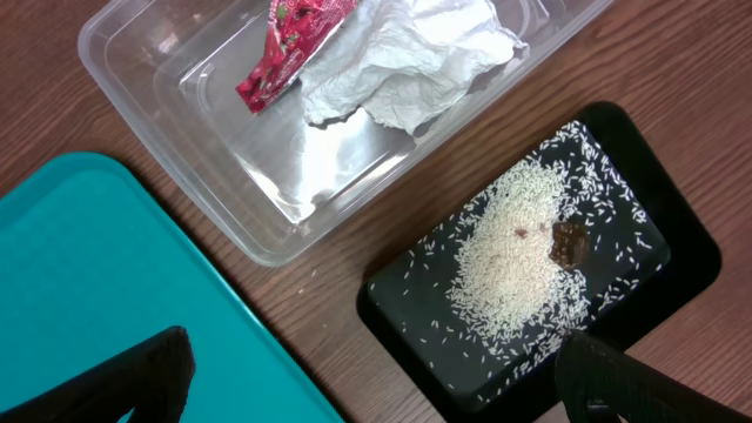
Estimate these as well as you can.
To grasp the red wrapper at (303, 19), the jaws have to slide left.
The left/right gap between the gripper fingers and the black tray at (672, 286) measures 27 cm right.
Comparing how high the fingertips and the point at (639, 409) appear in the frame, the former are higher.
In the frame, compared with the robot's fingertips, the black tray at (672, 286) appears higher.
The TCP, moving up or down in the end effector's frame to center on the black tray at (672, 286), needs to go 14 cm down.
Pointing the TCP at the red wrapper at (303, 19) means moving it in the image up.
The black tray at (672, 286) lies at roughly 34 cm from the camera.
